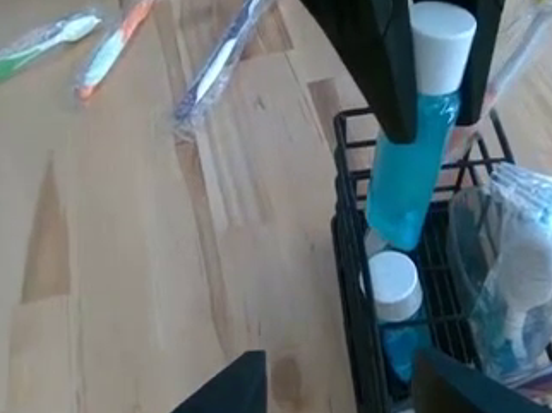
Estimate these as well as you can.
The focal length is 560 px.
### Would the white cap seen at (443, 23) have to shift to the right or to the left to be centred horizontally in the shot?
1: left 2: right
1

### Is the white cap seen at (443, 23) broader than 0.036 m?
1: Yes 2: No
2

### On screen, must the small blue bottle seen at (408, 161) move down or up to reach the white cap seen at (443, 23)?
1: down 2: up
2

